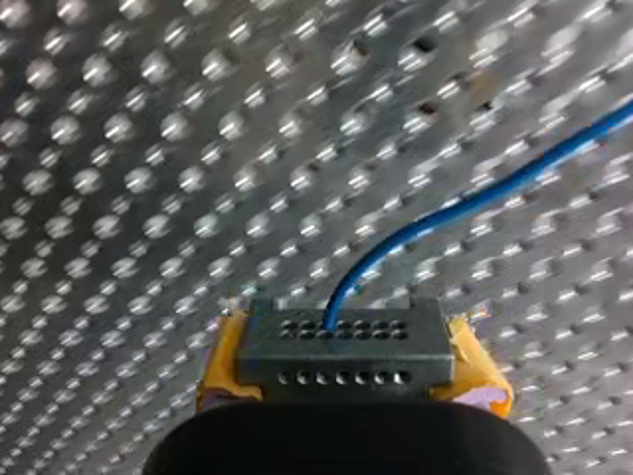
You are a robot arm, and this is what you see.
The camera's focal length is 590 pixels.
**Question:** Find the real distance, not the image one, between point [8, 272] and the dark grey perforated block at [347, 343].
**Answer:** 19.1 centimeters

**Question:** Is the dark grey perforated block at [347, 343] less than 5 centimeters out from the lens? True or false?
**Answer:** false

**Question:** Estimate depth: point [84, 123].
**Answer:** 20.6 centimeters

